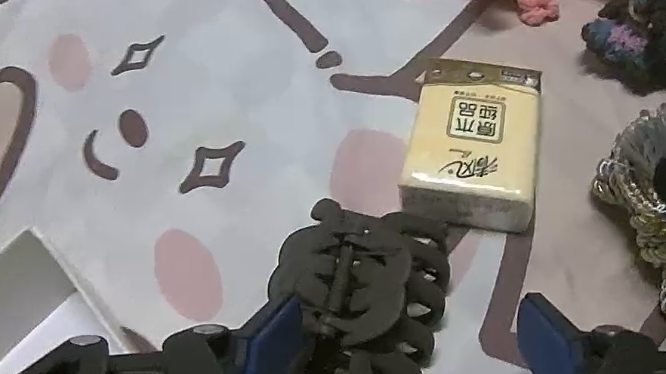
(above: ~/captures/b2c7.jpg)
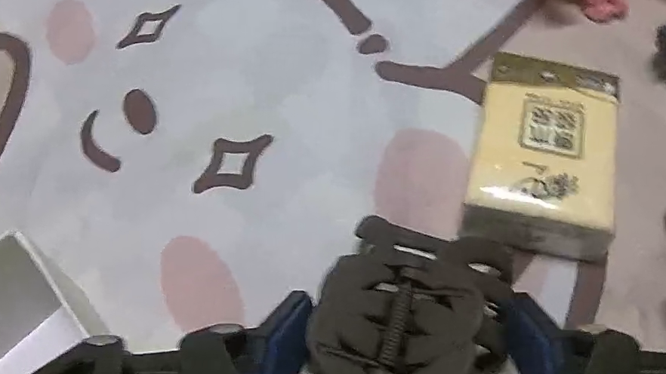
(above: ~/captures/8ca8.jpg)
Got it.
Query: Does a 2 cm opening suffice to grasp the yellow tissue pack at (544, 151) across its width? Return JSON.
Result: {"answer": false}
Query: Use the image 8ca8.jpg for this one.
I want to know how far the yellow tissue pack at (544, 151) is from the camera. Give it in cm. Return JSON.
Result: {"answer_cm": 19.4}
